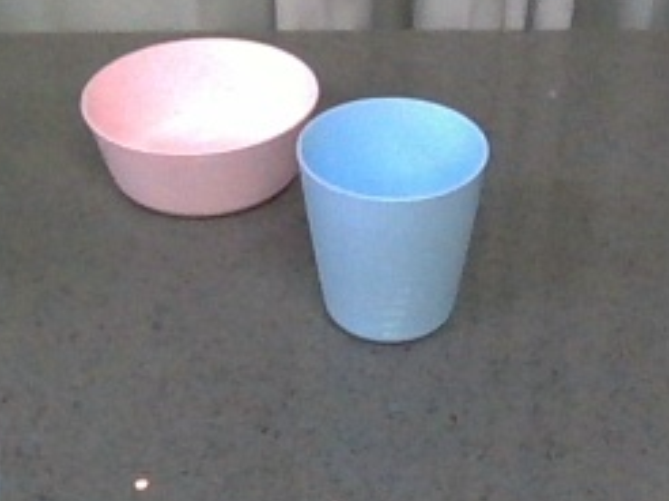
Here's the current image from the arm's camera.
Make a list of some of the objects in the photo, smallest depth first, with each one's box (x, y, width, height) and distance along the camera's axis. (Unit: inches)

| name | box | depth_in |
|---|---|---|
| light blue cup | [296, 98, 194, 245] | 19.2 |
| pink bowl | [82, 38, 236, 177] | 23.9 |

